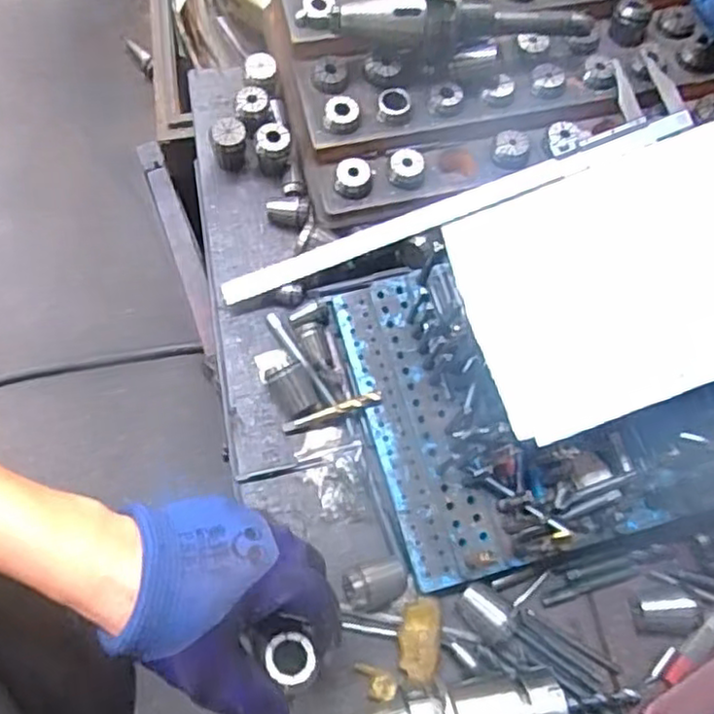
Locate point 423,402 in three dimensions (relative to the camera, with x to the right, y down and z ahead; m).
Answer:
(0.050, 0.034, 0.514)

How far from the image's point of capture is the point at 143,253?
1.40 meters

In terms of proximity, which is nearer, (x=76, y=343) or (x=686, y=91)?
(x=686, y=91)

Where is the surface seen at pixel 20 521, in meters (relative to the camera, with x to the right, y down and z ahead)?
(-0.165, 0.081, 0.329)

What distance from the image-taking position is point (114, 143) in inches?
58.26

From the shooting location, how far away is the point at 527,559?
474 millimetres

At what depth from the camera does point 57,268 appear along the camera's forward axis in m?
1.37

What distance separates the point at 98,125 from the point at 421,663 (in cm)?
141.8

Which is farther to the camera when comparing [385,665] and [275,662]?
[385,665]

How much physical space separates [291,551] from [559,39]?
0.48 m

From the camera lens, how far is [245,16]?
3.247 feet

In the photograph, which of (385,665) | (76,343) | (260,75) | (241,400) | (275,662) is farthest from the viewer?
(76,343)

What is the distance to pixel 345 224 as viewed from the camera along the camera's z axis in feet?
1.81

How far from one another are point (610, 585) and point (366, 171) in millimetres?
362

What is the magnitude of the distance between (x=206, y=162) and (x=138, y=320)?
826mm

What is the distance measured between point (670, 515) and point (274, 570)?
0.29 m

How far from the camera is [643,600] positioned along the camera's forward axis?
492 millimetres

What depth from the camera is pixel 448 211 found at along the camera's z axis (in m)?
0.54

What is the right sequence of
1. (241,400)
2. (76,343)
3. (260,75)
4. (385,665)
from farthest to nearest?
1. (76,343)
2. (260,75)
3. (241,400)
4. (385,665)

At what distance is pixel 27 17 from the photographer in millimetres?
1547

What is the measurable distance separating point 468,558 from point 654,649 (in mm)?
145

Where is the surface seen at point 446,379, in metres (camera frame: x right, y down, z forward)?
(0.067, 0.017, 0.512)

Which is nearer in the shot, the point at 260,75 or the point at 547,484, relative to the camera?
the point at 547,484
